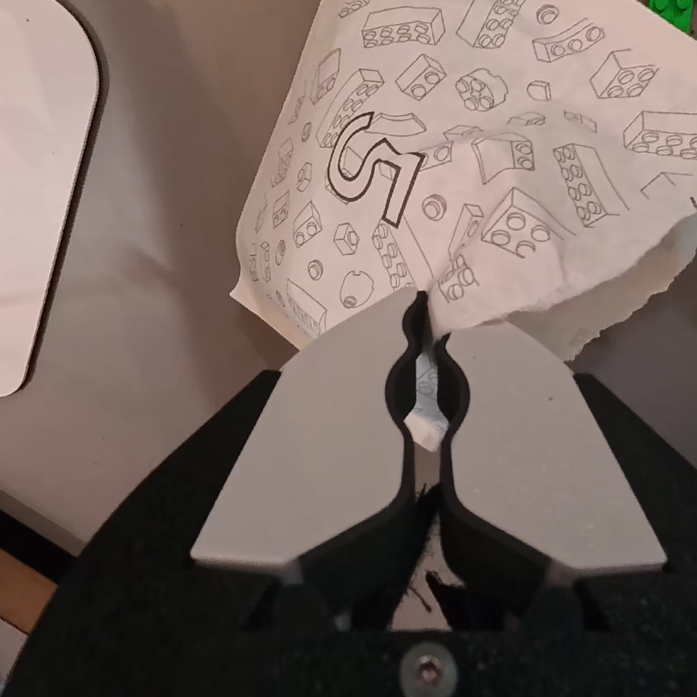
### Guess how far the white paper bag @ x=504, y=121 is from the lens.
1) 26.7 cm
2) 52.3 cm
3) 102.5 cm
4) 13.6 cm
4) 13.6 cm

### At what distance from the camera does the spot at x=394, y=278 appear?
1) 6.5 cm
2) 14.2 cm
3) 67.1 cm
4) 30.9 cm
2) 14.2 cm

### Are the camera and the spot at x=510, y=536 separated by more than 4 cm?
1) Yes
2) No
1) Yes

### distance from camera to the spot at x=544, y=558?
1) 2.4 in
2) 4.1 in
1) 2.4 in

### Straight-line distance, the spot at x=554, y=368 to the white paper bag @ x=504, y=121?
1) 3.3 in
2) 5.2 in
1) 3.3 in

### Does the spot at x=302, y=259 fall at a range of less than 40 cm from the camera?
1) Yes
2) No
1) Yes

